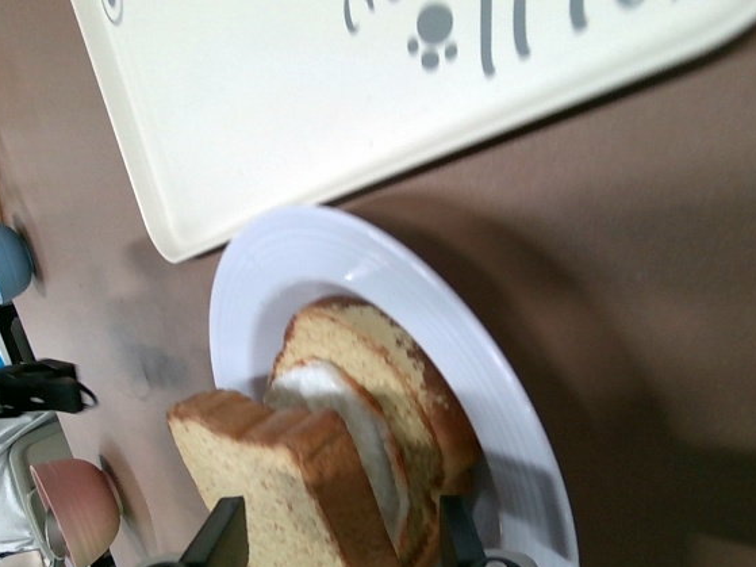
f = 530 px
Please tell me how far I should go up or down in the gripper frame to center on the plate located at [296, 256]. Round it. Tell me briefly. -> It's 8 centimetres up.
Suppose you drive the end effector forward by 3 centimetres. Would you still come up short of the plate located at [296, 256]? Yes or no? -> yes
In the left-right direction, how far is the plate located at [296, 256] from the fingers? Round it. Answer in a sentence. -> With respect to the gripper tips, the lateral displacement of the plate located at [296, 256] is 2 centimetres left.
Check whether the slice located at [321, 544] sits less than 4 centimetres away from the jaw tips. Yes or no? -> yes
